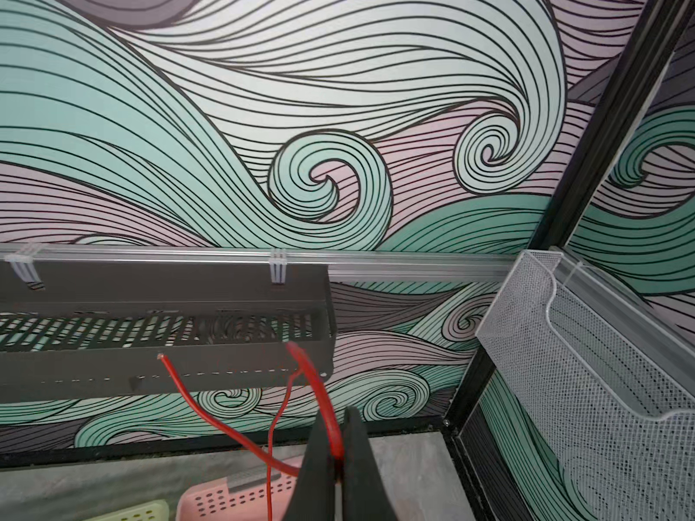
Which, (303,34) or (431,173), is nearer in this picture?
(303,34)

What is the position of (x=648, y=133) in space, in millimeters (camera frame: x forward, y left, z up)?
(346, -339, 134)

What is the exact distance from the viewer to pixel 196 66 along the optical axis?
281 mm

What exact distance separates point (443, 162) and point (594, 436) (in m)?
0.306

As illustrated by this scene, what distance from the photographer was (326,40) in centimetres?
29.2

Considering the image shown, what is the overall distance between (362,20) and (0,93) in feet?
1.159

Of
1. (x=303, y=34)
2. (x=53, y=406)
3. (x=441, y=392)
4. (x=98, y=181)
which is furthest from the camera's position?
(x=441, y=392)

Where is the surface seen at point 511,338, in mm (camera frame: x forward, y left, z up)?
(391, -211, -94)

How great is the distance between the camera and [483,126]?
14.34 inches

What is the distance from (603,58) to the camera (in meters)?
0.348

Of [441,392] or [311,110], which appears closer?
[311,110]

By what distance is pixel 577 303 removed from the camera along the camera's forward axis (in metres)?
0.372

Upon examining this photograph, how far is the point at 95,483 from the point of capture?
0.467 meters

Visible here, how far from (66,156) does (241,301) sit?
24.0cm

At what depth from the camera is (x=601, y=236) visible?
390mm

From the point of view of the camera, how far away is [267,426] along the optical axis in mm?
604

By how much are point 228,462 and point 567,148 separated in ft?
2.350
